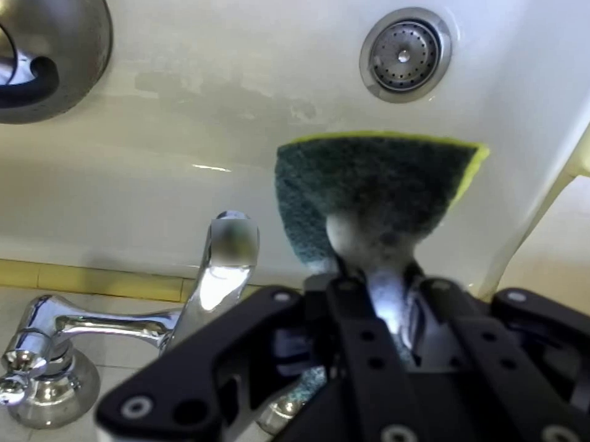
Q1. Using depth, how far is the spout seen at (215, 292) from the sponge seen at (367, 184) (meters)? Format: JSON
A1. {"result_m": 0.124}

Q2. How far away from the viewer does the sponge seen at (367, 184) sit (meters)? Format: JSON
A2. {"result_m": 0.150}

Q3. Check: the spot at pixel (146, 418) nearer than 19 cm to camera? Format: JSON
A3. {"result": true}

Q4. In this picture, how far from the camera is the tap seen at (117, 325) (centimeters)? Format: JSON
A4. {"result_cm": 34.3}

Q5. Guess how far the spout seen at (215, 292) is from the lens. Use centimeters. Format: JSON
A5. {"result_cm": 24.1}

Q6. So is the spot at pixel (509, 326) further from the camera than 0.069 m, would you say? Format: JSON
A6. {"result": true}

